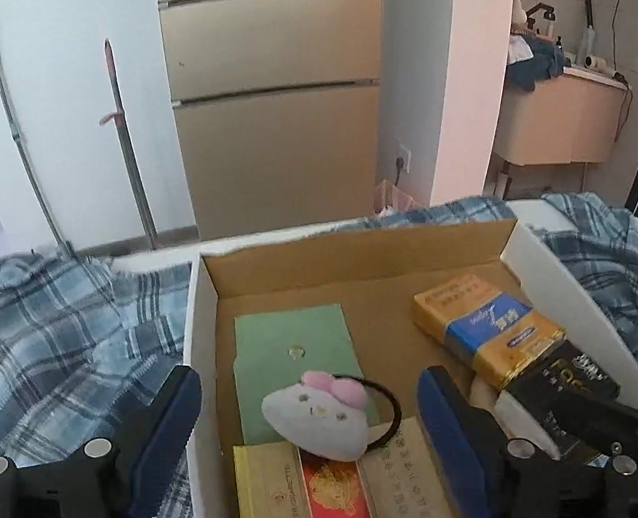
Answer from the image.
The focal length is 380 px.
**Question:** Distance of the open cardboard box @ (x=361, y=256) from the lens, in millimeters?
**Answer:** 260 mm

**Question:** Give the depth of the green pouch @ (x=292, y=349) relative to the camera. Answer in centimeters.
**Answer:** 21.8 cm

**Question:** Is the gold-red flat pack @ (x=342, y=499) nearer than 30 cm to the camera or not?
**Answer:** yes

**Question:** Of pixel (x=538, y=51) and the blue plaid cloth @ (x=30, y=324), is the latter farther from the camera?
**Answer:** no

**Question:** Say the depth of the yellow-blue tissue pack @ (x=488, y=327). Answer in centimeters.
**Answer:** 20.1 cm

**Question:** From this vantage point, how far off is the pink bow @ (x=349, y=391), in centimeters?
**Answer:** 15.2 cm

